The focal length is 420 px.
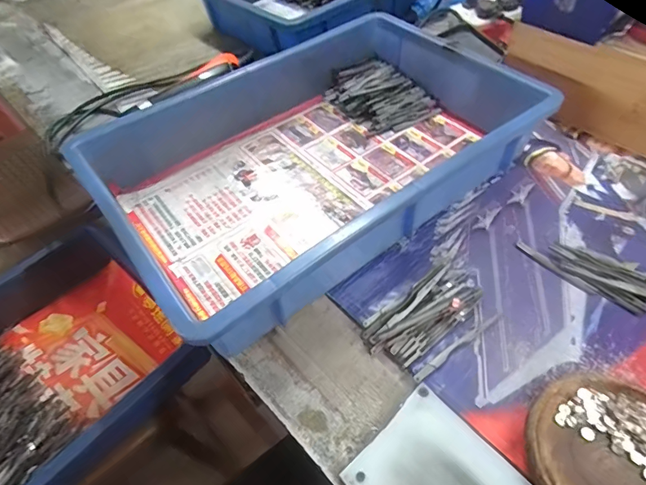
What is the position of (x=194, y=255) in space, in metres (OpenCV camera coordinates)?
(-0.128, 0.013, 0.419)

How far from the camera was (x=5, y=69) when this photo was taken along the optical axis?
2.357ft

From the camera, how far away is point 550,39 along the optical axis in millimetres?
468

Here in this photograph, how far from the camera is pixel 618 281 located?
0.36 metres

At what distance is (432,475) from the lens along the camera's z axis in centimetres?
27.8

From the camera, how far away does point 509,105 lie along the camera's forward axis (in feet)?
1.49

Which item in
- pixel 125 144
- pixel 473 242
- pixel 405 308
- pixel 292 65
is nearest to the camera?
pixel 405 308

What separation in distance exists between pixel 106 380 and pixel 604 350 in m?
0.55

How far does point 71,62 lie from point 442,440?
78.7cm

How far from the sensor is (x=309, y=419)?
1.026 ft

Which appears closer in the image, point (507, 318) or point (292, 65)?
point (507, 318)

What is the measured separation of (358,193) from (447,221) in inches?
3.97

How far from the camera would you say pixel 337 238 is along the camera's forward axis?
12.66 inches

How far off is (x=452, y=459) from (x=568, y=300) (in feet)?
0.59

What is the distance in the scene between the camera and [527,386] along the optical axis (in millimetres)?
316

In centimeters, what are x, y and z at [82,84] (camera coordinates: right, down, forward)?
(-38.6, -25.3, 68.8)

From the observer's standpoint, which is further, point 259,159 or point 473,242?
point 259,159

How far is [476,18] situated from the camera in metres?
0.65

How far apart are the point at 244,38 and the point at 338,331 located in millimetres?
554

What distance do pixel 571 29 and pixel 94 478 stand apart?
0.72 m

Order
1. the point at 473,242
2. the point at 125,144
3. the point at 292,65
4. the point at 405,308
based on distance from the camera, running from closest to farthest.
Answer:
the point at 405,308
the point at 473,242
the point at 125,144
the point at 292,65

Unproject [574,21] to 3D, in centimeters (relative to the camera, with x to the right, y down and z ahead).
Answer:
(26.9, -23.6, 44.3)

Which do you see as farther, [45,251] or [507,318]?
[45,251]
